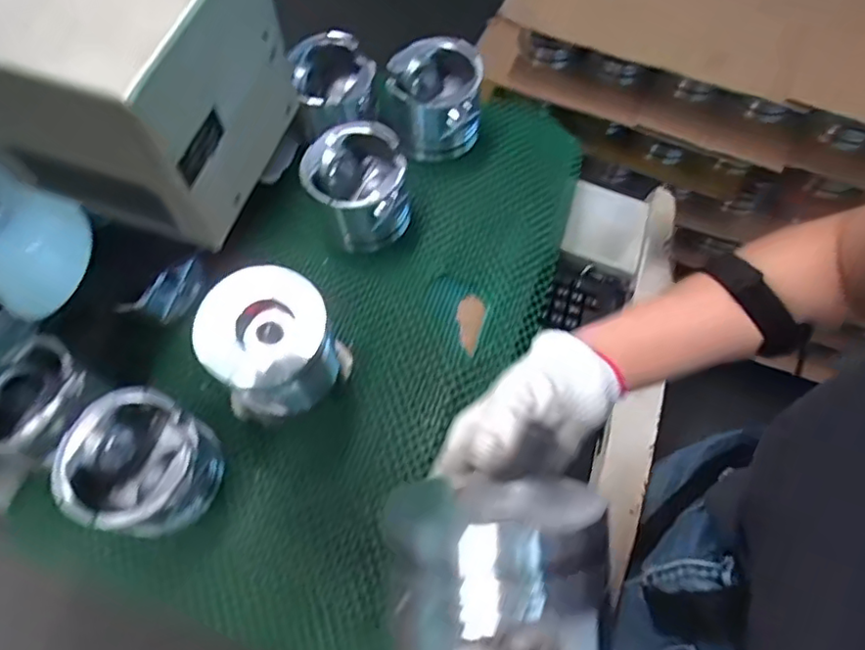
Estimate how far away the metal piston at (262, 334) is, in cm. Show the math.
Endpoints: (224, 278), (314, 407)
True size ≈ 14.9 cm
Size in pixels = √((314 - 224)² + (407 - 278)²) = 157 px
Focal length ≈ 600 px
Depth = focal length · true size / size in pixels = 600 · 14.9 / 157 = 56.9 cm
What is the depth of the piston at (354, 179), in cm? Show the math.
Endpoints: (354, 121), (354, 253)
True size ≈ 15.1 cm
Size in pixels = 253 - 121 = 132 px
Depth = focal length · true size / size in pixels = 600 · 15.1 / 132 = 68.6 cm
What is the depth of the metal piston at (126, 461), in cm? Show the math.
Endpoints: (50, 467), (225, 466)
True size ≈ 15.8 cm
Size in pixels = √((225 - 50)² + (467 - 466)²) = 175 px
Depth = focal length · true size / size in pixels = 600 · 15.8 / 175 = 54.2 cm
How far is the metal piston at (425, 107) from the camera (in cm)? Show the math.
Endpoints: (432, 36), (432, 162)
True size ≈ 15.6 cm
Size in pixels = 162 - 36 = 126 px
Depth = focal length · true size / size in pixels = 600 · 15.6 / 126 = 74.3 cm
